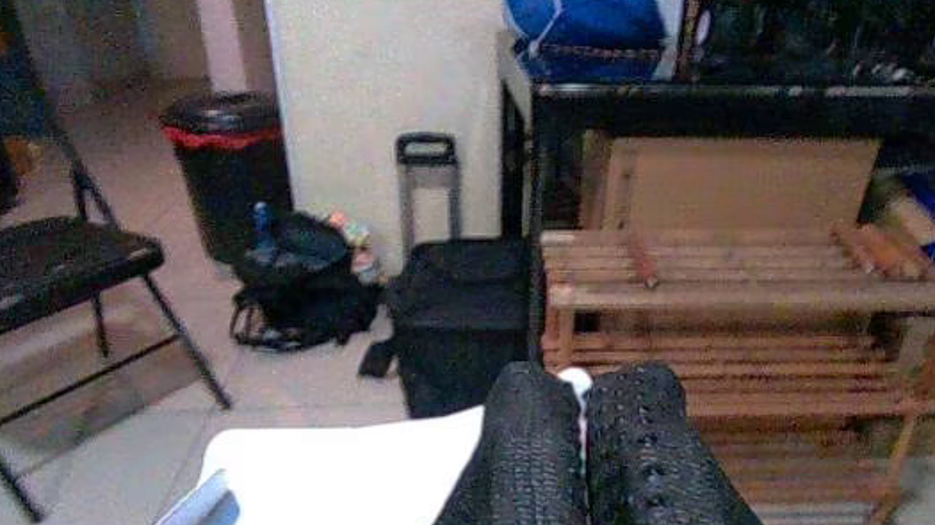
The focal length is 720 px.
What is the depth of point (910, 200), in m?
1.220
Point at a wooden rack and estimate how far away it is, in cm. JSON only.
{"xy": [780, 399], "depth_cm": 105.2}
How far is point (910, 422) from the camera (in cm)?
104.6
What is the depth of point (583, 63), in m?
1.201
